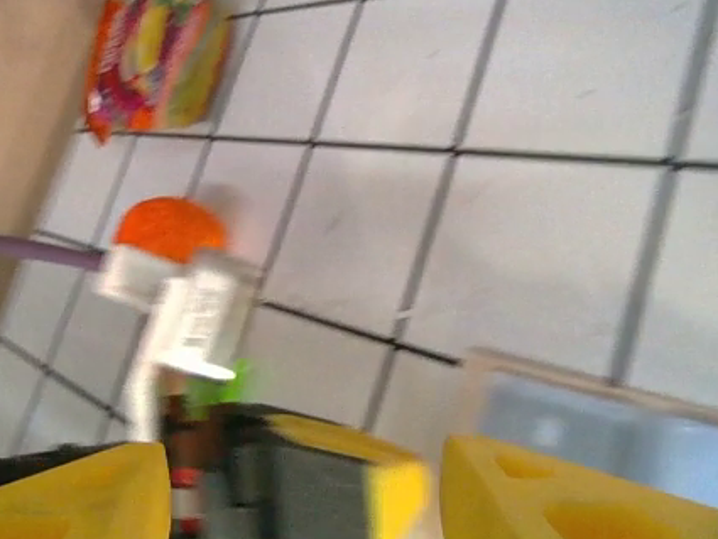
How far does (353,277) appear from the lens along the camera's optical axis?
35.0cm

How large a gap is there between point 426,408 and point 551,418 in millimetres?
58

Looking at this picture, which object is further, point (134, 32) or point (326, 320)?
point (134, 32)

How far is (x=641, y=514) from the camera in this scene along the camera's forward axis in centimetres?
7.3

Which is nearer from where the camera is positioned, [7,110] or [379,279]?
[379,279]

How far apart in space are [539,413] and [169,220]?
22.9cm

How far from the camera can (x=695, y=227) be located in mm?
263

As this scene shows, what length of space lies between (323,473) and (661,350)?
0.431 ft

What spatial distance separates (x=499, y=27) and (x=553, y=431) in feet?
0.655

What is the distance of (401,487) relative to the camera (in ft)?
0.804

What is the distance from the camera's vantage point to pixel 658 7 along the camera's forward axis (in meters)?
0.296

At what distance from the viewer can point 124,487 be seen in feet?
0.247

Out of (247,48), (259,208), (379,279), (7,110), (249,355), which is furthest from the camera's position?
(7,110)

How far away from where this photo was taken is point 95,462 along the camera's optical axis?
82 millimetres

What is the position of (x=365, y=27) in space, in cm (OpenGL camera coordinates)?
(0.4, 14.7, -40.0)

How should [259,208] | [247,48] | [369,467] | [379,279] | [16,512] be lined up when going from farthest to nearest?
[247,48]
[259,208]
[379,279]
[369,467]
[16,512]

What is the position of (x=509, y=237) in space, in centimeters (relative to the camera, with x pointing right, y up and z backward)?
(6.6, 1.5, -30.6)

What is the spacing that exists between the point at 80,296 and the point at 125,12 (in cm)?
22.4

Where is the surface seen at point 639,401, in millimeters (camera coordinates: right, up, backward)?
(101, -47, -256)

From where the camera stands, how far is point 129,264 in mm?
245

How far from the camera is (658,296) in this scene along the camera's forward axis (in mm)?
263

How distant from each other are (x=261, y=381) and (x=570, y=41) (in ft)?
0.760

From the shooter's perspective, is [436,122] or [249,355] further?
[249,355]
